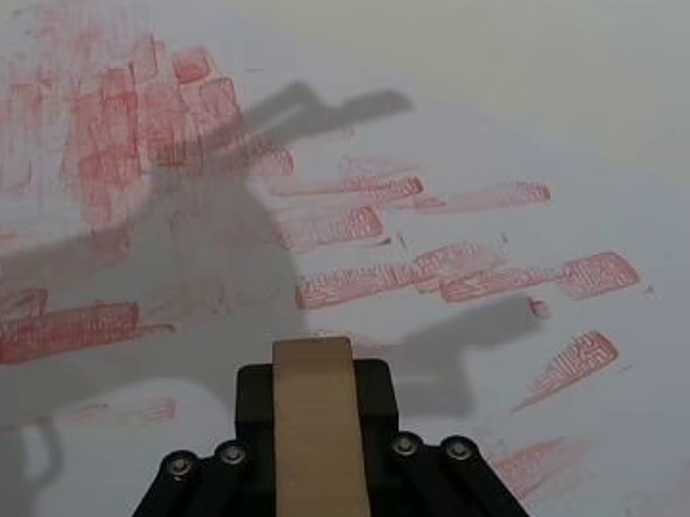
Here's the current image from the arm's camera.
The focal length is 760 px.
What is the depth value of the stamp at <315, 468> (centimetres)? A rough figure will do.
Somewhere near 14cm.
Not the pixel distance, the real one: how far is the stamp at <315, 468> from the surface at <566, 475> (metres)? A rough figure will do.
Roughly 0.08m.
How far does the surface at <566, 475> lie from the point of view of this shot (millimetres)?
It's 193mm away.
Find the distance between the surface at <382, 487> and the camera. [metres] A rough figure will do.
Looks like 0.14m.
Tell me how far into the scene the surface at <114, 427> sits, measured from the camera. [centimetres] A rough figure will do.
19cm or so.
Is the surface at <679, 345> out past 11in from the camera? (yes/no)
No
